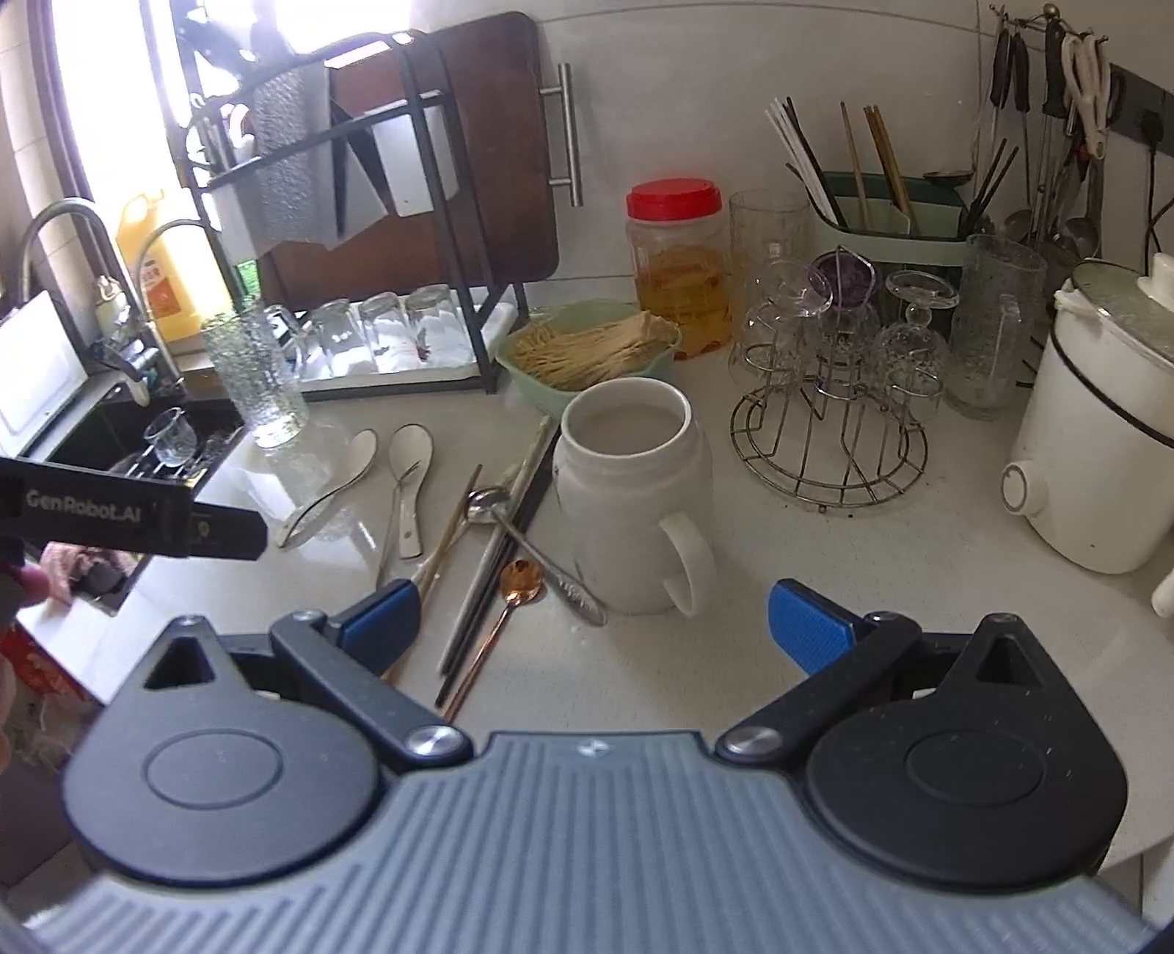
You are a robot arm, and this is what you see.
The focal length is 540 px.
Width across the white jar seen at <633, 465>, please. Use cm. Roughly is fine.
~8 cm.
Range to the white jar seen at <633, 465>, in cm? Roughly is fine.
~26 cm.
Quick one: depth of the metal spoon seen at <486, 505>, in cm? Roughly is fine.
~41 cm.
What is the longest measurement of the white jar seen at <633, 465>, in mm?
~141 mm.
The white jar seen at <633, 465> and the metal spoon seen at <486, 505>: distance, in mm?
~188 mm.
